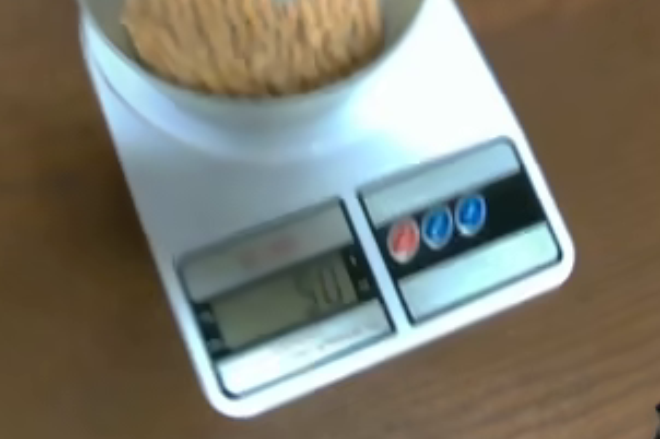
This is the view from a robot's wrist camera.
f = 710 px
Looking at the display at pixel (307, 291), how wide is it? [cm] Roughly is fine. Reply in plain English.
Close to 2 cm.
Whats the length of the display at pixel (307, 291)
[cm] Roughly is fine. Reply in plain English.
5 cm or so.
